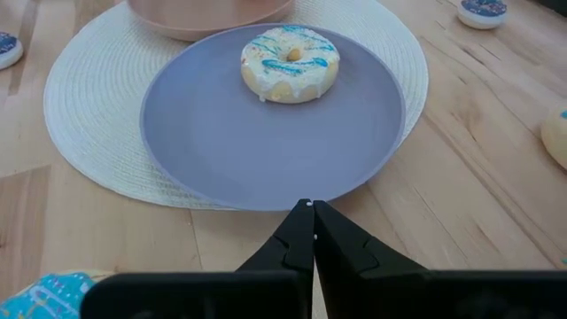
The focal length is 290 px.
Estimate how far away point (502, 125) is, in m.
0.23
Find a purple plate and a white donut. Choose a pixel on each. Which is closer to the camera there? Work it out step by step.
Purple plate: pixel (254, 154), depth ≈ 21.0 cm
White donut: pixel (282, 44), depth ≈ 24.4 cm
Comparison: 21.0 < 24.4
Closer to the camera: purple plate
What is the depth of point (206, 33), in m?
0.27
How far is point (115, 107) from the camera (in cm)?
24.6
